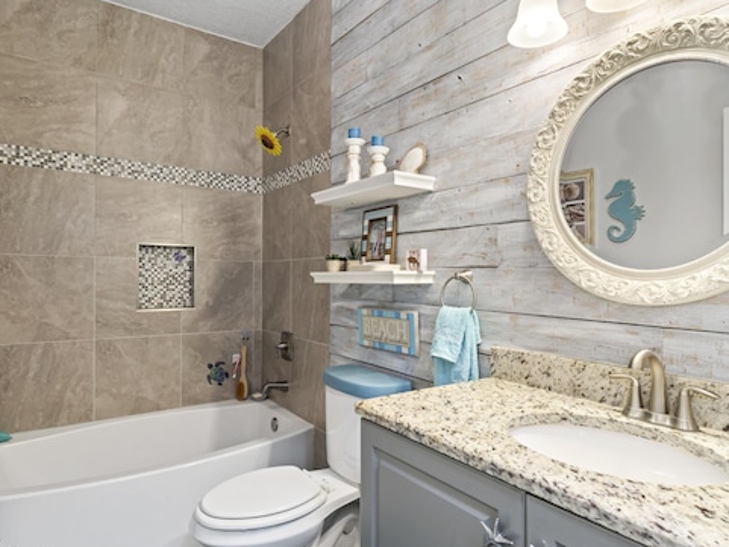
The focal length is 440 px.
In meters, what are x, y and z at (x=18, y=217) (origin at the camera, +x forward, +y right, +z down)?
(2.28, -1.77, -0.29)

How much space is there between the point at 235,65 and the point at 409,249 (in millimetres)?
1999

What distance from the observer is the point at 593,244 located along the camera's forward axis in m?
1.15

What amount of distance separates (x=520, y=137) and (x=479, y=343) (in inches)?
26.1

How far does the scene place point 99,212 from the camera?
8.15 feet

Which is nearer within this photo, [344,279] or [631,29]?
[631,29]

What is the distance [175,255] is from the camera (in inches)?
108

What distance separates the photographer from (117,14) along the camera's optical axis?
2497 millimetres

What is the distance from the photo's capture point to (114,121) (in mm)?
2507

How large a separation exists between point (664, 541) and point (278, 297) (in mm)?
2403

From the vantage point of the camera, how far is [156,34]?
2613 millimetres

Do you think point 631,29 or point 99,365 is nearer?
point 631,29

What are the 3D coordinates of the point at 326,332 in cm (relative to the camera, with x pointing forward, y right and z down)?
(231, -20, 31)

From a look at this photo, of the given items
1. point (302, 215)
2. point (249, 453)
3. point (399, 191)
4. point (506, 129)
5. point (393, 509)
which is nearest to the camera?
point (393, 509)

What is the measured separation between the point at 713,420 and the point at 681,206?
1.54 ft

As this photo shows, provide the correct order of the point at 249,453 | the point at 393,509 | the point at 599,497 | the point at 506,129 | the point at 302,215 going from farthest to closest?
the point at 302,215 → the point at 249,453 → the point at 506,129 → the point at 393,509 → the point at 599,497

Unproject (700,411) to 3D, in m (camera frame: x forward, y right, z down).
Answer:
(0.95, 0.73, 0.30)

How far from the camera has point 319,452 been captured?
2.34m

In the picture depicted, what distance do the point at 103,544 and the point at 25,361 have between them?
3.56 ft

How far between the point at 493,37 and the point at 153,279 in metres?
2.24

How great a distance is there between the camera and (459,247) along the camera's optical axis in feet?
5.02

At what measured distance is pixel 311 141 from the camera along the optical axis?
2.45 m
